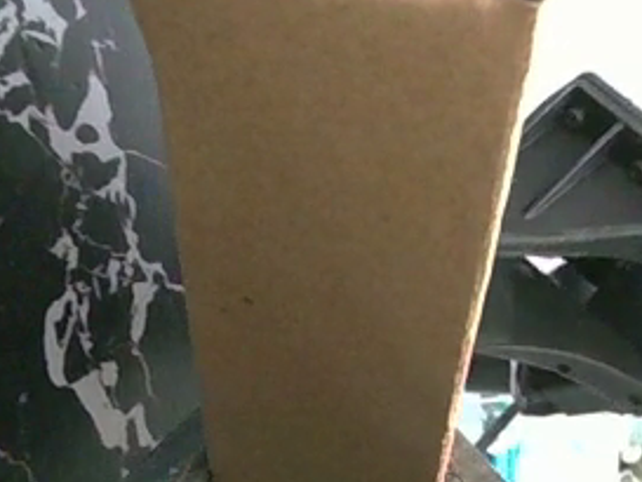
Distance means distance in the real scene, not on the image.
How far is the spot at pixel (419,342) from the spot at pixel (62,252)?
13.9 cm
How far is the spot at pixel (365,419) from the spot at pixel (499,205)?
3.3 cm
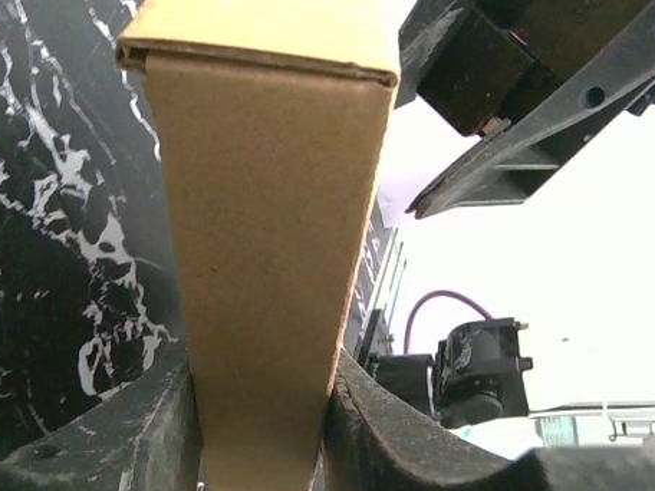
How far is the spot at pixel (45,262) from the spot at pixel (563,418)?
73.9 cm
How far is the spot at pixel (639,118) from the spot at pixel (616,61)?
50.0 cm
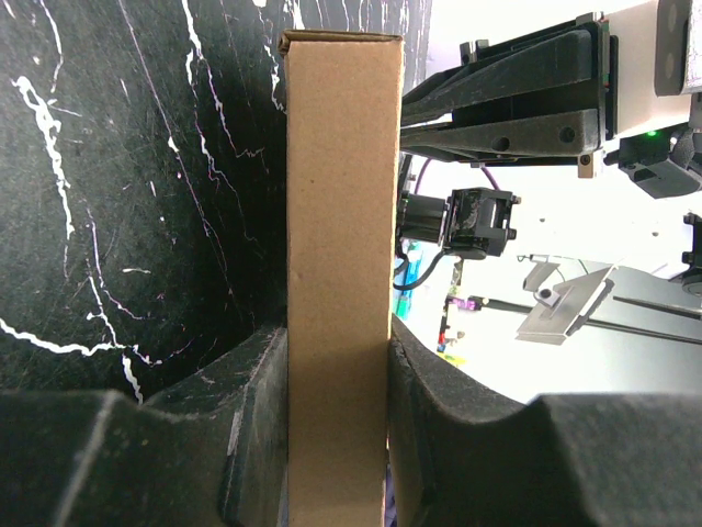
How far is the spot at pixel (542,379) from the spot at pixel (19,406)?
383.2 cm
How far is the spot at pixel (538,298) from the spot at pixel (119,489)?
120.7 cm
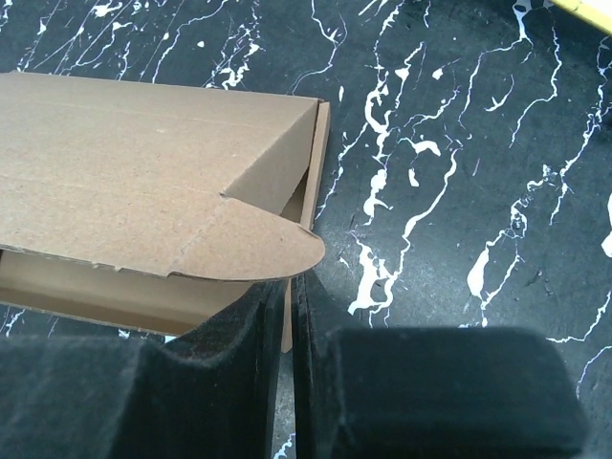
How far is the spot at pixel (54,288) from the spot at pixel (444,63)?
27.5 cm
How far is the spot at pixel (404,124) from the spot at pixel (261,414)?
18.4 cm
